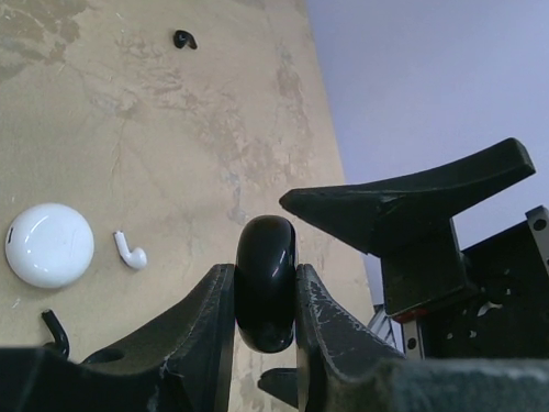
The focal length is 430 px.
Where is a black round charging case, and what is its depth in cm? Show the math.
Location: (265, 284)
Edges: (262, 352), (267, 215)
Apparent size = sqrt((267 - 262)**2 + (352 - 215)**2) = 137 px
Actual size ~ 4.6 cm
Depth = focal length * actual size / apparent size = 430 * 4.6 / 137 = 14.4 cm
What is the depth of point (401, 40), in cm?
70.8
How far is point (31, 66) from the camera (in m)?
0.270
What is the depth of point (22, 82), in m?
0.263
